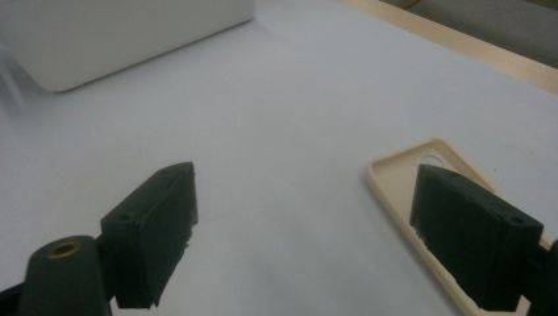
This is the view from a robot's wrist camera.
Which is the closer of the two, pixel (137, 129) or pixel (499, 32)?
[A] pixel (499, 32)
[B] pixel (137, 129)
B
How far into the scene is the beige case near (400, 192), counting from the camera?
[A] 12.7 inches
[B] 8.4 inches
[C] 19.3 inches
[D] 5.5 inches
B
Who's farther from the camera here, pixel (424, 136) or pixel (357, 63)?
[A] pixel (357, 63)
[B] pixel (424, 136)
A
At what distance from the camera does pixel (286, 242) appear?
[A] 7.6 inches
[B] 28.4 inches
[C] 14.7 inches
A
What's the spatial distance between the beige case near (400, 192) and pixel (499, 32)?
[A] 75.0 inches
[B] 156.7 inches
A
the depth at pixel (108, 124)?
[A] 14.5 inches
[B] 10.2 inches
B
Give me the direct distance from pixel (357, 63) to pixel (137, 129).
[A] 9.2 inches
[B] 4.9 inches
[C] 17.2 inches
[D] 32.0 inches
A
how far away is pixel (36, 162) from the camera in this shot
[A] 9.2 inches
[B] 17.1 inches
A
